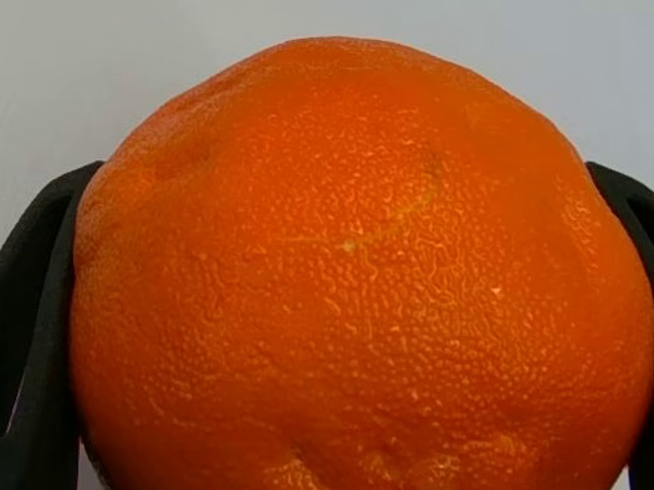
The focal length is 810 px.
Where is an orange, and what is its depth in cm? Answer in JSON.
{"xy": [364, 307], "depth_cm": 7.5}
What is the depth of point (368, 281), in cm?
7.6
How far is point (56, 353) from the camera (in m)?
0.091
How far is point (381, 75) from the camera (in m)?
0.091
